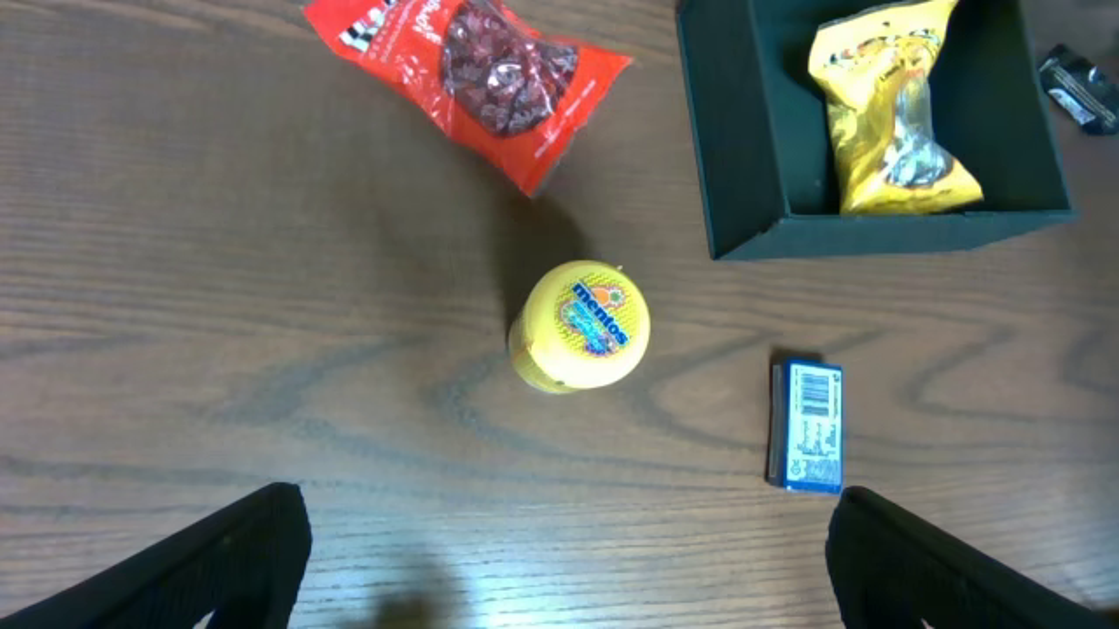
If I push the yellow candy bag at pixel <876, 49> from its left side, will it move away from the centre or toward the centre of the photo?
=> Away from the centre
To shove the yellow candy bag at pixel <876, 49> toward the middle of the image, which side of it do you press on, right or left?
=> Right
